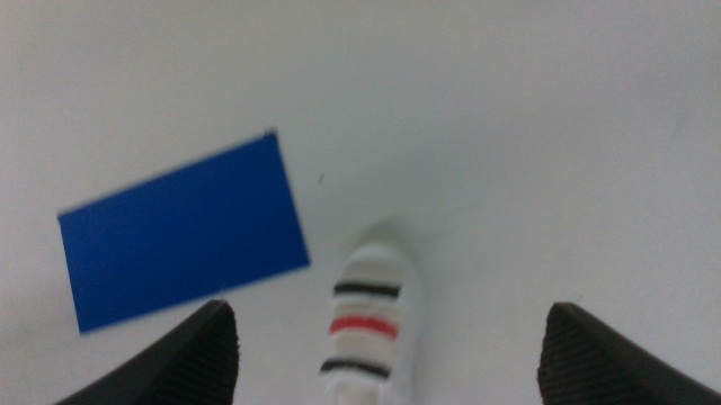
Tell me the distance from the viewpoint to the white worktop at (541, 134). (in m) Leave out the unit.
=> 0.294
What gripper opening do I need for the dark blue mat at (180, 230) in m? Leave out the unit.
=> 0.097
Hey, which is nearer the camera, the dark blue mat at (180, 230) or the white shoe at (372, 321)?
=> white shoe
